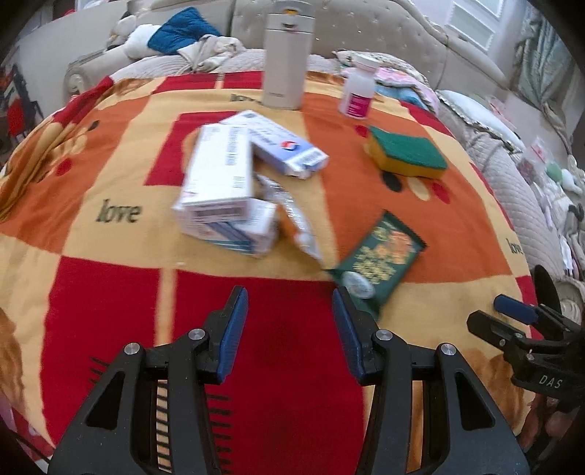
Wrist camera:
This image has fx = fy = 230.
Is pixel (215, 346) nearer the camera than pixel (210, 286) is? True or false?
True.
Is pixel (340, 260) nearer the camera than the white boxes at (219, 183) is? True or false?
False.
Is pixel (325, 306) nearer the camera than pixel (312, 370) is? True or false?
False.
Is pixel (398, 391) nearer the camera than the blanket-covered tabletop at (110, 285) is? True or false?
True.
